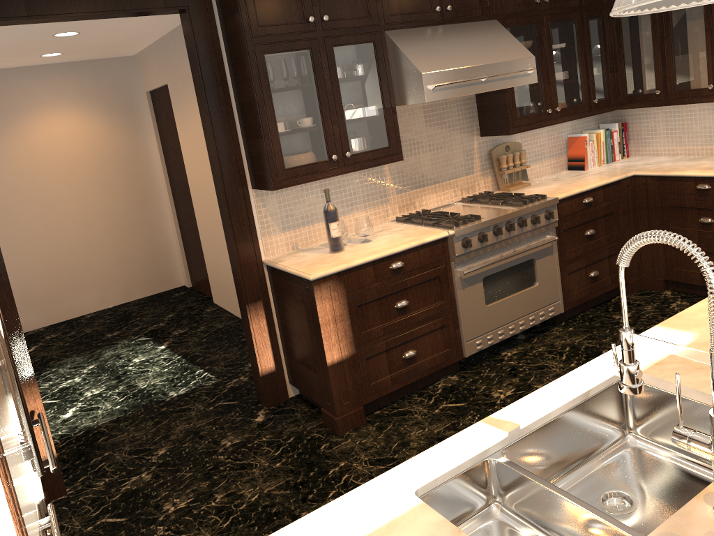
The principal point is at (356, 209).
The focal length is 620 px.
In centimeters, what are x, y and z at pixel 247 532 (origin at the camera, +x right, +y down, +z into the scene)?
(-48, 140, 268)

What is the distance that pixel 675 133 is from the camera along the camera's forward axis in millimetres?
4860

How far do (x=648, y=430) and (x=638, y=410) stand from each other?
57 mm

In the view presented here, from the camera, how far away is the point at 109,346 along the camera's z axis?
5.38 m

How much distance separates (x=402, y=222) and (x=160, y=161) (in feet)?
11.9

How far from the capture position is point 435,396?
3584 mm

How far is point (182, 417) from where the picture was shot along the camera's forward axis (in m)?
3.85

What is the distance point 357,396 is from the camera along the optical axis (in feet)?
11.1

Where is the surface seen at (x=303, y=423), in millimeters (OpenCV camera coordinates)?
(-305, 1224, 3521)

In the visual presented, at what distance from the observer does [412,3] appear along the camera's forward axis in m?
3.81

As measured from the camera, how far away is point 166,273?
22.7 feet

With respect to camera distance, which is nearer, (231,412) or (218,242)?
(231,412)

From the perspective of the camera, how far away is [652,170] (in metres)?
4.46

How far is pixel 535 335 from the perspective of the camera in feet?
13.7

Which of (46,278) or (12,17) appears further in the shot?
(46,278)

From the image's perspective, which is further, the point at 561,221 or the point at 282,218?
the point at 561,221

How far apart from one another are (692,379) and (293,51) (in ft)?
8.34

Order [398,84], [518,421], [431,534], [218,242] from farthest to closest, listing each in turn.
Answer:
[218,242], [398,84], [518,421], [431,534]

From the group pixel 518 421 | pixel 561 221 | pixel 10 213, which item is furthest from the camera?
pixel 10 213

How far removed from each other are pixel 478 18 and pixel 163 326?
152 inches

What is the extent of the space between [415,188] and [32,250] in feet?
13.8

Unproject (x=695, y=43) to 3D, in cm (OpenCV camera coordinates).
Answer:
(236, -116, 428)

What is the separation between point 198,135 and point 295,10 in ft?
7.49
